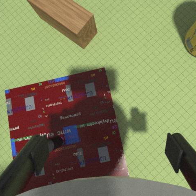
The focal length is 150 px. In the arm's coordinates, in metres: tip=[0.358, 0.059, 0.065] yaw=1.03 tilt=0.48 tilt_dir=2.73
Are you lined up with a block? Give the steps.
Block: pixel (67, 19)
Spot straight below the gripper: (112, 131)
Gap right in the image ≈ -0.052 m
Gap up in the image ≈ 0.140 m
Image right, in the arm's axes = (cos(yaw), sin(yaw)) = (cos(1.03), sin(1.03)) = (0.515, 0.857)
Image up, in the arm's axes = (-sin(yaw), cos(yaw)) = (-0.857, 0.515)
Move = gap right · image right + gap up · image up = -0.052 · (0.515, 0.857) + 0.140 · (-0.857, 0.515) = (-0.147, 0.028) m
New position = tip + move = (0.358, 0.059) + (-0.147, 0.028) = (0.211, 0.087) m
Length of the move = √((-0.147)² + 0.028²) = 0.150 m
Lined up (within 0.02 m)? 0.150 ≥ 0.02, so no
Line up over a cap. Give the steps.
Cap: pixel (54, 143)
Spot straight below the gripper: (112, 131)
Gap right in the image ≈ -0.066 m
Gap up in the image ≈ -0.011 m
Image right, in the arm's axes = (cos(yaw), sin(yaw)) = (cos(1.03), sin(1.03)) = (0.515, 0.857)
Image up, in the arm's axes = (-sin(yaw), cos(yaw)) = (-0.857, 0.515)
Move = gap right · image right + gap up · image up = -0.066 · (0.515, 0.857) + (-0.011) · (-0.857, 0.515) = (-0.025, -0.062) m
New position = tip + move = (0.358, 0.059) + (-0.025, -0.062) = (0.333, -0.003) m
Length of the move = √((-0.025)² + (-0.062)²) = 0.067 m
Lined up to begin with (within 0.02 m)? 0.067 ≥ 0.02, so no
